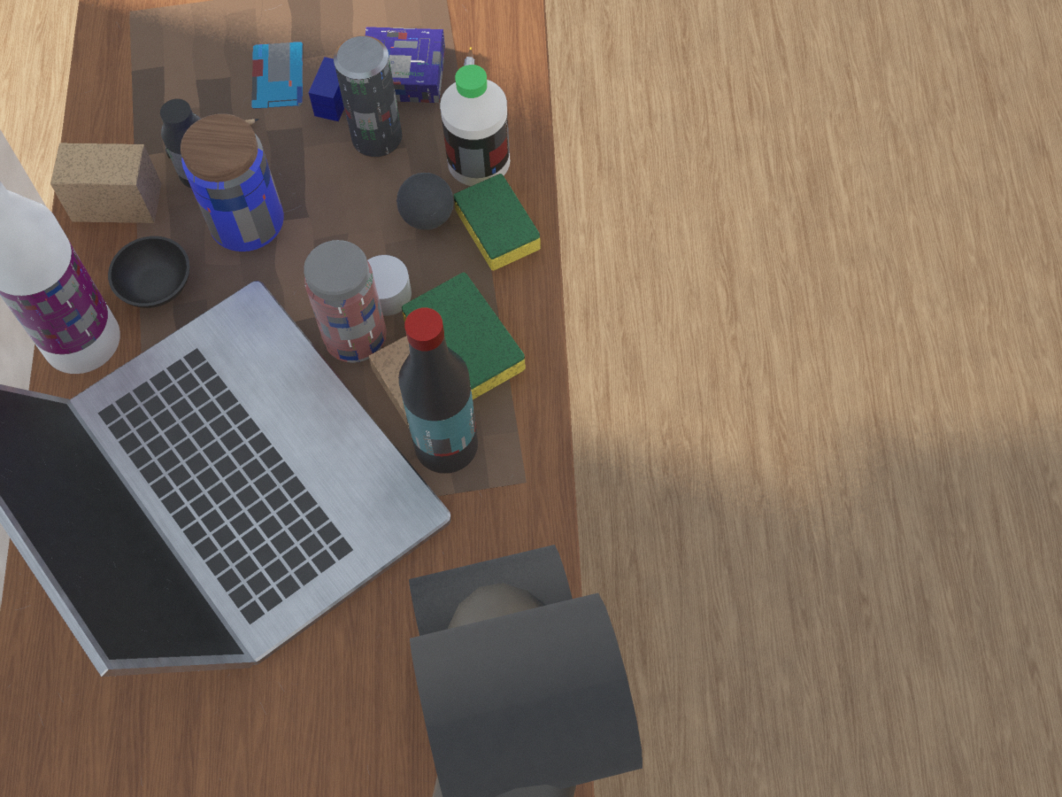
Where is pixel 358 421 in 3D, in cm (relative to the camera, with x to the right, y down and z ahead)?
(-16.1, 2.1, 130.1)

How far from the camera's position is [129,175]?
136.0cm

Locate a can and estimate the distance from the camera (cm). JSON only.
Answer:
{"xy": [368, 96], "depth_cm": 135.2}

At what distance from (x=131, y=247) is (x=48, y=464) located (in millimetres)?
280

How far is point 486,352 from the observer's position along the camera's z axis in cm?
131.1

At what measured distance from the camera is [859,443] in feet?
7.216

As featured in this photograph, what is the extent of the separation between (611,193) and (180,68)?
1052 mm

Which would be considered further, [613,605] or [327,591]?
[613,605]

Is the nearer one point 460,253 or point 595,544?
point 460,253

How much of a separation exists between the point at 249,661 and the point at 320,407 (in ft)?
0.820

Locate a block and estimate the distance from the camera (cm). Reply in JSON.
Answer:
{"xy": [327, 92], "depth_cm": 143.6}

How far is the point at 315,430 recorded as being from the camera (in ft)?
4.255

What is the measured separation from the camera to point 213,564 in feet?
4.069

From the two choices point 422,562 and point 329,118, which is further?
point 329,118

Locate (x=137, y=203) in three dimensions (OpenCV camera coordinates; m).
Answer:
(-0.392, -0.195, 1.384)

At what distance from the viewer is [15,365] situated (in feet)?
6.249

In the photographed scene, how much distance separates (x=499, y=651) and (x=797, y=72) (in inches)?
77.28

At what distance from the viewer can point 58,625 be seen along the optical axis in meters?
1.233

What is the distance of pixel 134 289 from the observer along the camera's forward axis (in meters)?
1.378
